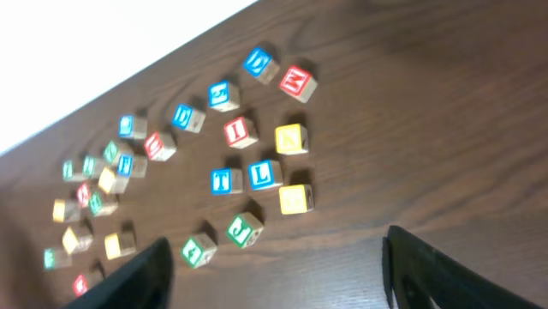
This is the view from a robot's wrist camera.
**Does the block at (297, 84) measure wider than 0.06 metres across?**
no

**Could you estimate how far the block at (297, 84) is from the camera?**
around 325 millimetres

